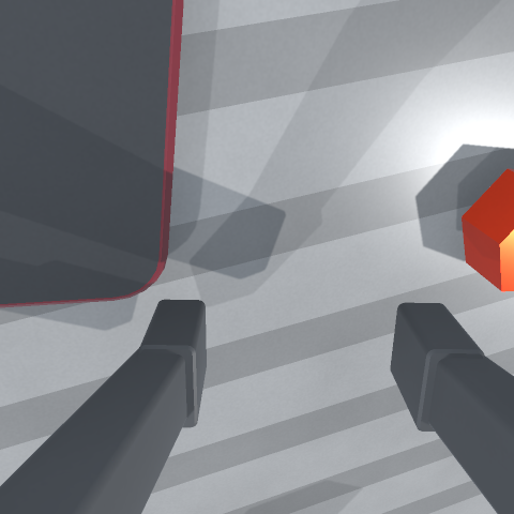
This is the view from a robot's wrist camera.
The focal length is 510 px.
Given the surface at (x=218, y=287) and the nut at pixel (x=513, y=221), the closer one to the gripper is the surface at (x=218, y=287).
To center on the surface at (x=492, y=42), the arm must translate right.
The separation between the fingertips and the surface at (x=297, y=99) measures 4.7cm.
